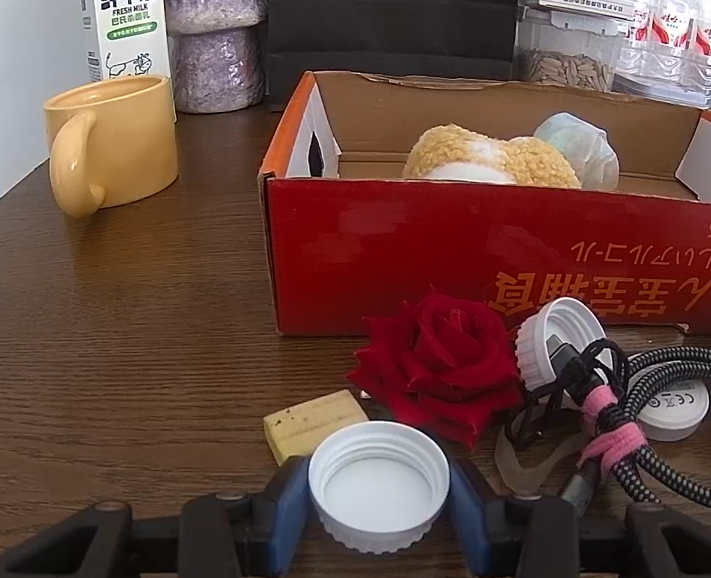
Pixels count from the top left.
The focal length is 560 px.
* **deeper object, the white bottle cap at x=379, y=485 vs the red cardboard box at x=458, y=270:** the red cardboard box
* **point x=168, y=286 vs the wooden table at x=85, y=359 farther:** point x=168, y=286
* **point x=602, y=542 depth estimate:** 8.6 centimeters
* **point x=610, y=10 vs point x=51, y=331 depth delta:** 20.3 centimeters
* **range to point x=486, y=505:** 10.7 centimeters
